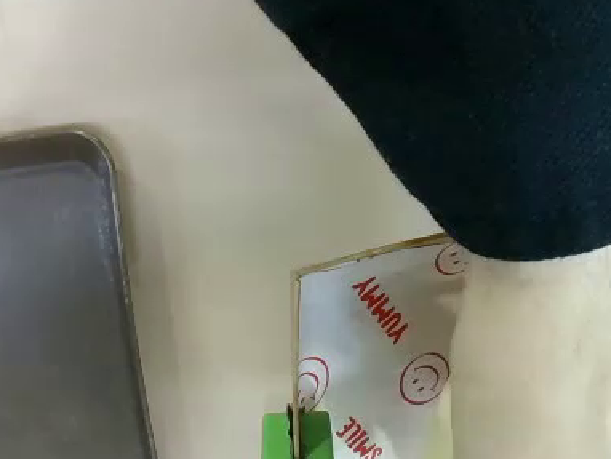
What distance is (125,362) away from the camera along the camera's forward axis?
1.227ft

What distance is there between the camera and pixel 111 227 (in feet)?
1.184

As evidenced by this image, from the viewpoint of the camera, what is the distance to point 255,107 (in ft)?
1.161

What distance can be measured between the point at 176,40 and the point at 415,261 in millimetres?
263

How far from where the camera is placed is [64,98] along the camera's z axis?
1.152 ft

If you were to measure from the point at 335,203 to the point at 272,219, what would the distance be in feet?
0.133

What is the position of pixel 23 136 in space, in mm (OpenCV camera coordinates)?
(-175, -60, 328)

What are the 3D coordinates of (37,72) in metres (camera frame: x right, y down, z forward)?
(-0.177, -0.107, 0.348)

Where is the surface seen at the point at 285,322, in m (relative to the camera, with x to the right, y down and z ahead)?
(-0.013, 0.060, 0.374)

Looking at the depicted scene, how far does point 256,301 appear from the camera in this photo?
0.372 m

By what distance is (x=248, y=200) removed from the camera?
36.2cm

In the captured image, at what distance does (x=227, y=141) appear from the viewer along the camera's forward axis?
1.170 feet

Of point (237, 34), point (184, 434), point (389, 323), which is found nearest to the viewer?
point (389, 323)

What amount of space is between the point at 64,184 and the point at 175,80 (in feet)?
0.326

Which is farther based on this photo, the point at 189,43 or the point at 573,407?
the point at 189,43

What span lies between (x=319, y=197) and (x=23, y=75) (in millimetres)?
215

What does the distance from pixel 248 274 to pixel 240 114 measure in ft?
0.334

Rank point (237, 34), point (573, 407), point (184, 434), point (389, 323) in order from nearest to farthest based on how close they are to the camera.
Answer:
1. point (573, 407)
2. point (389, 323)
3. point (237, 34)
4. point (184, 434)

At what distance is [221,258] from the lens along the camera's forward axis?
367 millimetres

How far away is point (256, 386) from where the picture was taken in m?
0.380

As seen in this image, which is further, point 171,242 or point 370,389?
point 171,242

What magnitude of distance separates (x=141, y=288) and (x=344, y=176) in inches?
5.94
